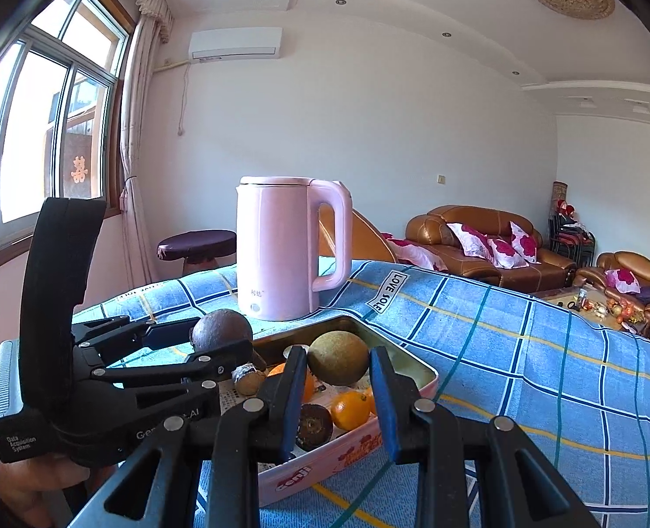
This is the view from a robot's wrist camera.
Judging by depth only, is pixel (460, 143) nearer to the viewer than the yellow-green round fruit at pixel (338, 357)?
no
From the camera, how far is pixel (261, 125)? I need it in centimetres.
The depth is 202 centimetres.
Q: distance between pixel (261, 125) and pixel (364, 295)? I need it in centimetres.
That's roughly 208 centimetres.
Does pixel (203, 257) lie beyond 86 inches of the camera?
no
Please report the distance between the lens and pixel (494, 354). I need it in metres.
I'd estimate 0.29 metres.
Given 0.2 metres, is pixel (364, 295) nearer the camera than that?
no
